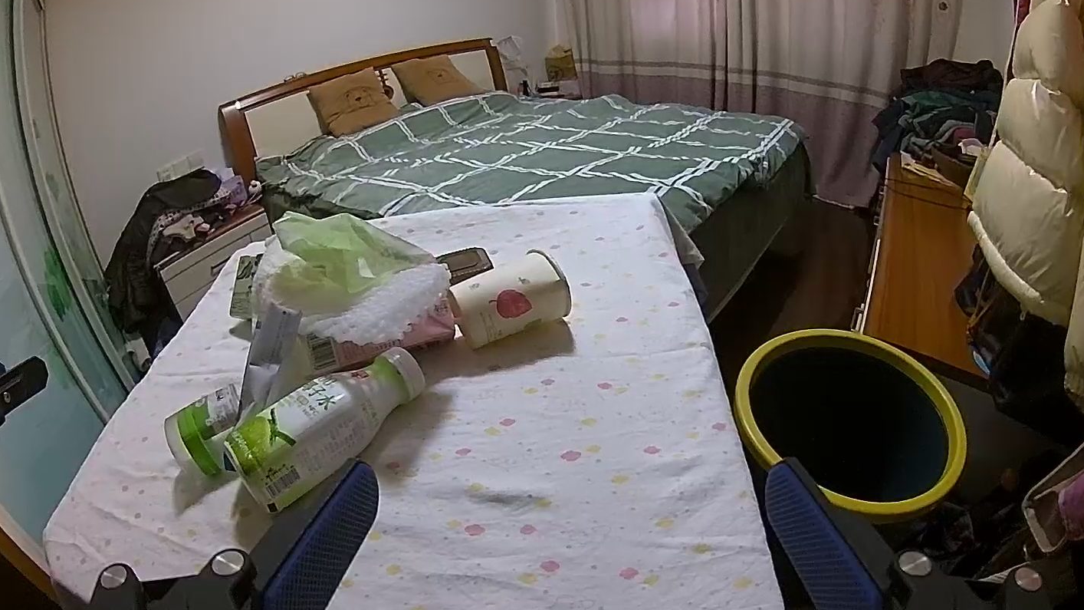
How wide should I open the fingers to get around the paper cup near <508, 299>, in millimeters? 55 millimeters
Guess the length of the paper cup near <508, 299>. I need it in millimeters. 90 millimeters
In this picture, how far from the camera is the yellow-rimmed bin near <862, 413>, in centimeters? 44.5 centimeters
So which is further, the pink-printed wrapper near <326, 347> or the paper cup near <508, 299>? the paper cup
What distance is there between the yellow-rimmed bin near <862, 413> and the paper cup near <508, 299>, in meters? 0.398 meters
